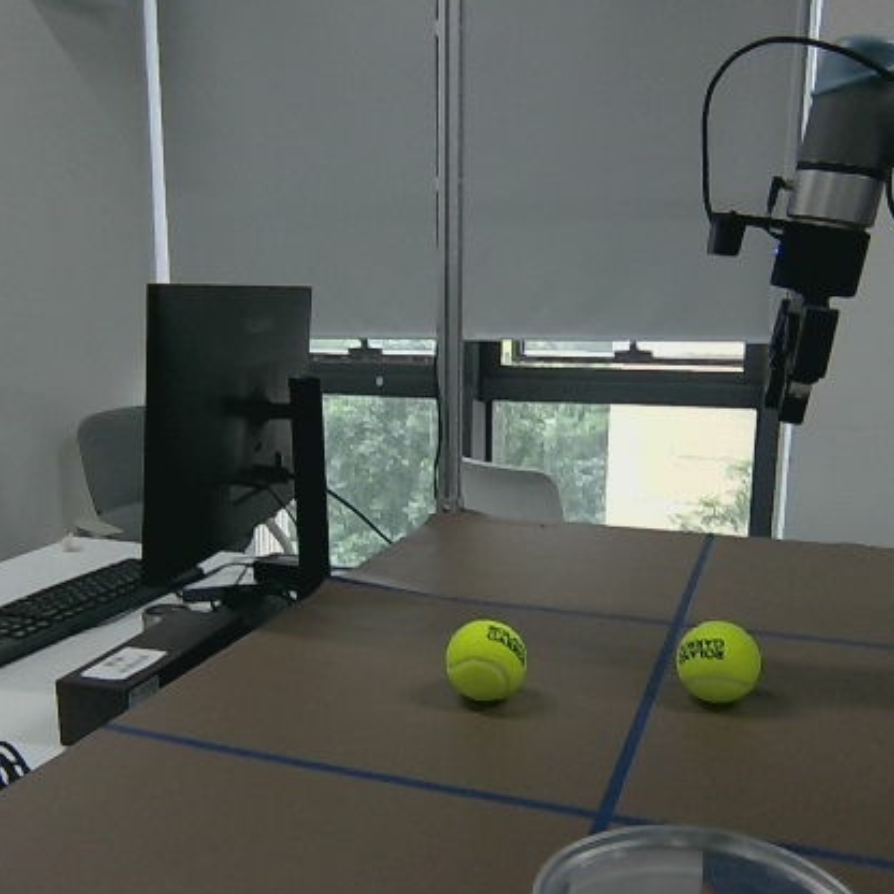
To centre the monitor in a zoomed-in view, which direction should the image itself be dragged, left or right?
right
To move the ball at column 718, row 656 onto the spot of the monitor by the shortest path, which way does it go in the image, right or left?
left
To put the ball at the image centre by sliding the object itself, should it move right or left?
left
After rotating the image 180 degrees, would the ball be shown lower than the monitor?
no
